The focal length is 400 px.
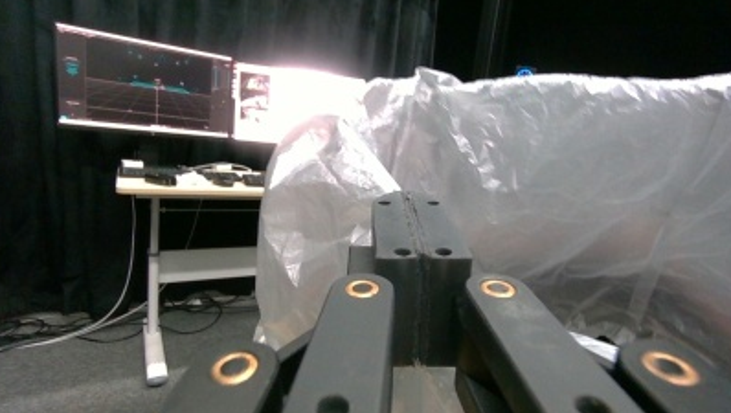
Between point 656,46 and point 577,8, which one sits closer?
point 656,46

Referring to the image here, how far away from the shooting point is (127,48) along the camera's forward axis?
4.942 ft

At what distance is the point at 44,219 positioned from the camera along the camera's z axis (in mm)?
1712

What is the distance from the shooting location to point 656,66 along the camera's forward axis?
1.034 meters

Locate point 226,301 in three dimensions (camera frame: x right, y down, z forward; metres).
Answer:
(-0.747, 0.514, 2.145)

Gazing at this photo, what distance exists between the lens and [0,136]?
62.06 inches

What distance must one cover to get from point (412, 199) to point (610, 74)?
4.187 ft

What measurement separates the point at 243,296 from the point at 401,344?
2.303m

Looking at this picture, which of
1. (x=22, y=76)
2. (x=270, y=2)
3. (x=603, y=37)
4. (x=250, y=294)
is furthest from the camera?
(x=250, y=294)

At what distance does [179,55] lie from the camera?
5.261ft

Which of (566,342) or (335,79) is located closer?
(566,342)

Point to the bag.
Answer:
[564, 184]

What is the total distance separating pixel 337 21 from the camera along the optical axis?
7.038 feet

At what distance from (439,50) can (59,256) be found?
184.9cm

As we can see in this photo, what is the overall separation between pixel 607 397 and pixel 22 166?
2.155 metres

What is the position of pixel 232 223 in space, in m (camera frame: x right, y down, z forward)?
(-0.672, 0.083, 2.012)

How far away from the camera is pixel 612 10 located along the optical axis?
3.742 feet

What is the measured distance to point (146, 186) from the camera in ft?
4.312
